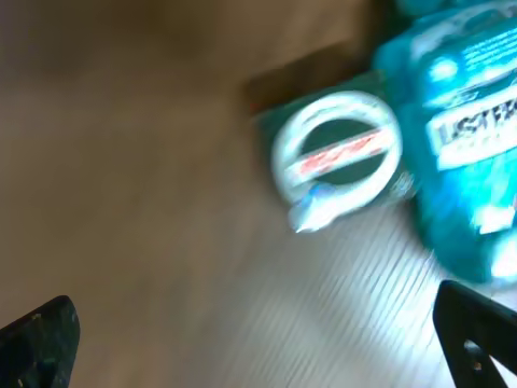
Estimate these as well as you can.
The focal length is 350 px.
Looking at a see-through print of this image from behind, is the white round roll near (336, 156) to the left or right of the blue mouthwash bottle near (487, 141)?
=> Right
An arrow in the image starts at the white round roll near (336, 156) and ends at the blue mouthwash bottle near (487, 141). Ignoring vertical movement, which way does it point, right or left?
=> Right
